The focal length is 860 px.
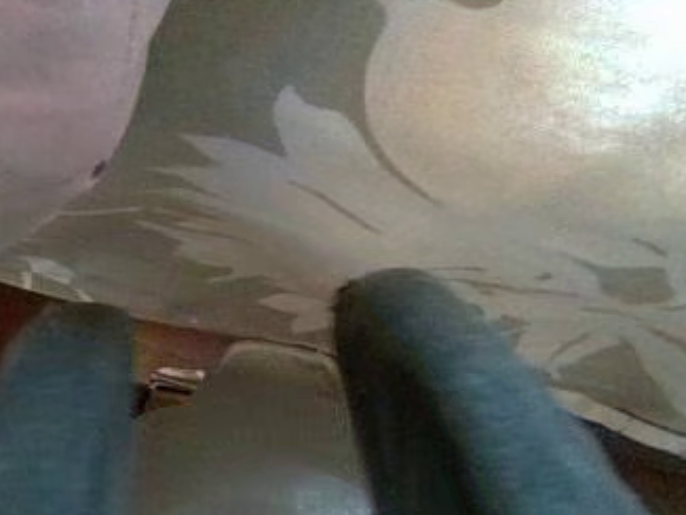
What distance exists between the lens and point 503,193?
0.140 meters

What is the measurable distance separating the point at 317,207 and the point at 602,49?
0.064 meters

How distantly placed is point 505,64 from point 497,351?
0.054 m

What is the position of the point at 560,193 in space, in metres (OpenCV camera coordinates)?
(0.033, -0.010, 0.135)

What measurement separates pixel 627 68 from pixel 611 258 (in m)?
0.045

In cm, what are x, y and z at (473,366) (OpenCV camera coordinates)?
(1.1, 0.9, 7.5)

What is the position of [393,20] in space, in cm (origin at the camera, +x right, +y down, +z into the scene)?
(0.7, -3.3, 11.9)

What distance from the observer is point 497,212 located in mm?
147

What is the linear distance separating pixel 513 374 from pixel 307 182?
0.286 ft

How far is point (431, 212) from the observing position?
15.4 centimetres

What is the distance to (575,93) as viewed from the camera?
120 millimetres

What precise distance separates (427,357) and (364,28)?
0.196 feet

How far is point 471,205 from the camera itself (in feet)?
0.483

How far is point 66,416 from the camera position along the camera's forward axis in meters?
0.067

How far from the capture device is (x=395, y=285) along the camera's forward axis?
3.97 inches

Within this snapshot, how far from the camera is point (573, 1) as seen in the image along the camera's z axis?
4.47 inches

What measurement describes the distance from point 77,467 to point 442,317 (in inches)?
1.64

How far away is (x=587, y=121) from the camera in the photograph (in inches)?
4.81
